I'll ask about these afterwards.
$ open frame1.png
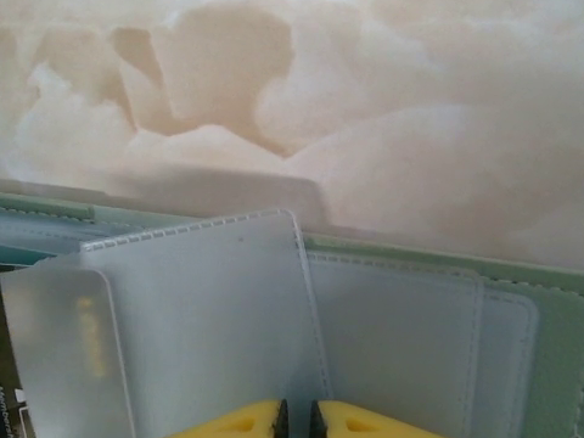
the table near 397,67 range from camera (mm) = 85
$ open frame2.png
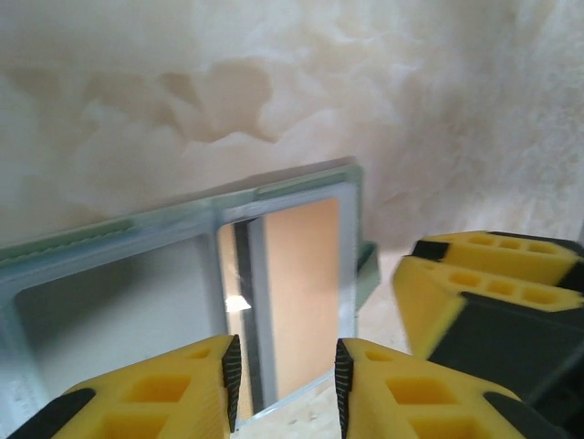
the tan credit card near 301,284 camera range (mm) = 148
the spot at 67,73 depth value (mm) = 90
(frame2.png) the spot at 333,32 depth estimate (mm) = 140
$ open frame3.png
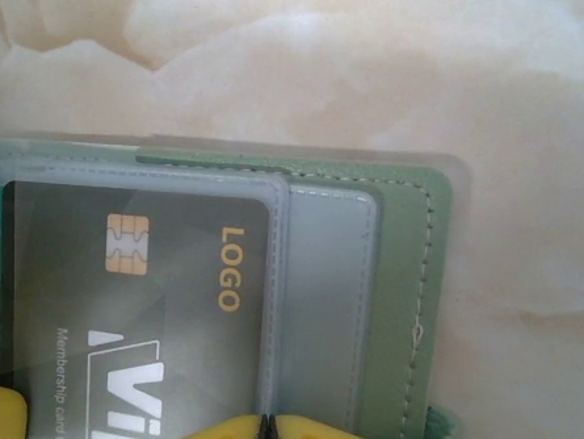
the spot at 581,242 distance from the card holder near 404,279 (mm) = 29
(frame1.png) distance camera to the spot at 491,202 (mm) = 82
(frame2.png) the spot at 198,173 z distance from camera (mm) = 119
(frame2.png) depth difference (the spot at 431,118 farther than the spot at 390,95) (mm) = 26
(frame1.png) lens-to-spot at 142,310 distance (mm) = 91
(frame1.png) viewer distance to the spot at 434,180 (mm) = 85
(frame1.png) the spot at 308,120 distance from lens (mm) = 91
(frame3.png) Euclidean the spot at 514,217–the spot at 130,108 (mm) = 74
